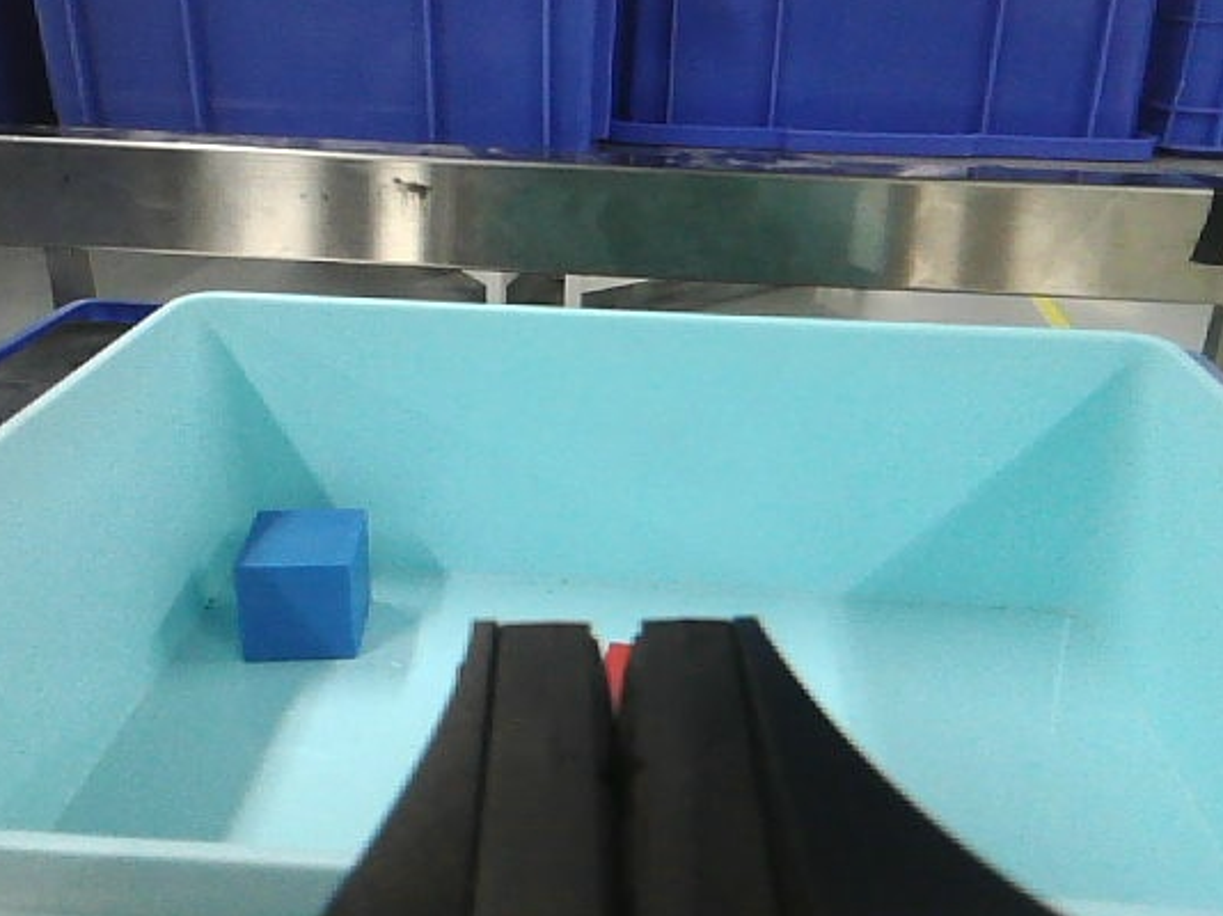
**What's the small blue cube's width?
a. 2.4 inches
b. 1.6 inches**
b

